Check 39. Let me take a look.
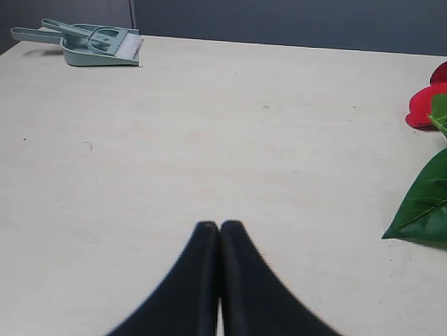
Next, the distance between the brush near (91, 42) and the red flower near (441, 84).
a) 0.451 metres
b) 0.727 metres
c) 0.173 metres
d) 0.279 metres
a
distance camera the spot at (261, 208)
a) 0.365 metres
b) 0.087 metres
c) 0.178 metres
a
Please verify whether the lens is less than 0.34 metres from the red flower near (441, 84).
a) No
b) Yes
a
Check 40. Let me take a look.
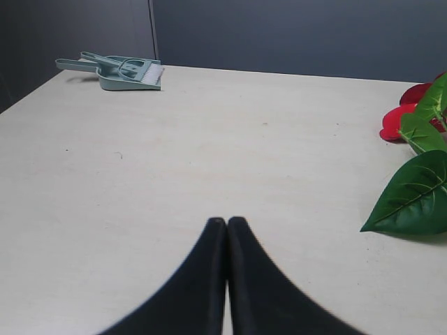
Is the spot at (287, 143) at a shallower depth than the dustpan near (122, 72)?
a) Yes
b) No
a
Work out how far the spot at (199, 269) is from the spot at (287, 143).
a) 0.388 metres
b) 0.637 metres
a
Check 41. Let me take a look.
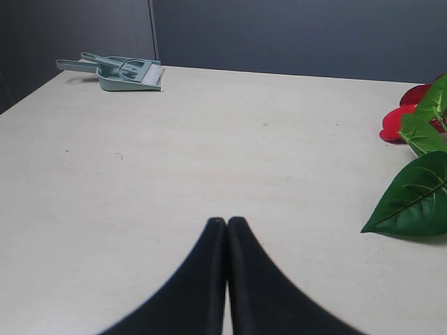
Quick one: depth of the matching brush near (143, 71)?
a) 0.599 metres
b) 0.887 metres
a
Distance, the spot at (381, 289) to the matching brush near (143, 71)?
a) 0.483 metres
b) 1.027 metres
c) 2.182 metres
a
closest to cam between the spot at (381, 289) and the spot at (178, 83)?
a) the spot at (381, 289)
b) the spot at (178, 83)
a
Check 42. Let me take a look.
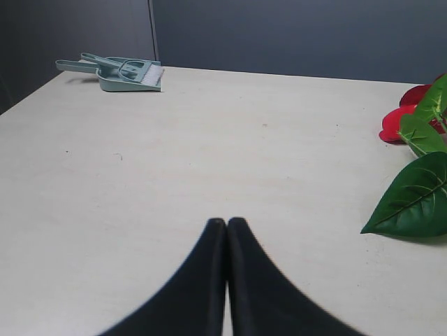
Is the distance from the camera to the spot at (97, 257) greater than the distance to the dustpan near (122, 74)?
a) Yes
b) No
b
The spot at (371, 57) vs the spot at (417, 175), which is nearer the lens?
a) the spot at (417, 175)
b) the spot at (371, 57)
a
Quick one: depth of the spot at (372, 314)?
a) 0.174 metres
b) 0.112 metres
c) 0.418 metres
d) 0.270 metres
d
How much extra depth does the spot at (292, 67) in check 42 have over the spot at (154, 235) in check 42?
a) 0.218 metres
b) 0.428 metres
b
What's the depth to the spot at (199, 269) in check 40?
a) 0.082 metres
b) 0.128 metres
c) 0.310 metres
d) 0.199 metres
a
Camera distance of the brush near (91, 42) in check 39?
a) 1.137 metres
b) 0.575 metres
b
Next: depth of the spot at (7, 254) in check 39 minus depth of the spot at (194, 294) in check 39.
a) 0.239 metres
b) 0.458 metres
a
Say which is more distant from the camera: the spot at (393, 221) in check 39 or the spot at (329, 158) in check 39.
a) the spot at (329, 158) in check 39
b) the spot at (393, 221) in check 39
a
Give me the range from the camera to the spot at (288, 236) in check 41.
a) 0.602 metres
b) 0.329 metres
b
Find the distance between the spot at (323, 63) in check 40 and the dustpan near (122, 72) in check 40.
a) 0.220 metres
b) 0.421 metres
b
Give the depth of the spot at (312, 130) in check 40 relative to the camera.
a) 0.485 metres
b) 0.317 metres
a
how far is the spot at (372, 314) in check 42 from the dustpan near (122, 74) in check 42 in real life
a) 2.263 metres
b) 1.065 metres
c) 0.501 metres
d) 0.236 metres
c
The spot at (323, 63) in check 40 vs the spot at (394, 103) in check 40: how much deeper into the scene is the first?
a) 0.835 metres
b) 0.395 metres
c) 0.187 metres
c
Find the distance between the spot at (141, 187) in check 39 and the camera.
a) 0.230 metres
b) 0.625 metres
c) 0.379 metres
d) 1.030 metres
c
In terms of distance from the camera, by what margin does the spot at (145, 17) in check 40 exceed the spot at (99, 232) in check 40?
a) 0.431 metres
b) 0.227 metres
a
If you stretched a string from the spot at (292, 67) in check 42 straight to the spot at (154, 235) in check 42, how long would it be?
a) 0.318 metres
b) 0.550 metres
b
